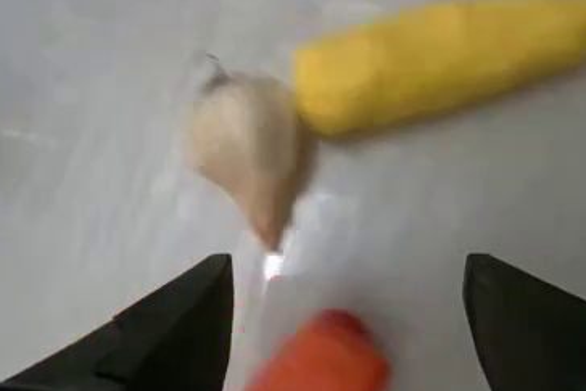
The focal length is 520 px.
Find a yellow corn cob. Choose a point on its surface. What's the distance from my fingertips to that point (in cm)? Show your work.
Where the fingertips would meet: at (349, 281), depth: about 11.0 cm
Yellow corn cob: at (419, 63), depth: about 17.9 cm
Ahead = object depth - fingertip depth = 17.9 - 11.0 = 6.9 cm
Right of the fingertips: about 3.0 cm
Down from the fingertips: about -6.3 cm
Distance = sqrt(ahead^2 + right^2 + down^2) = sqrt(6.9^2 + 3.0^2 + (-6.3)^2) = 9.8 cm
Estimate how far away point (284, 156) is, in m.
0.185
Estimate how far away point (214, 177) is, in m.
0.190
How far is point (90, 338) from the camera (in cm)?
6.9
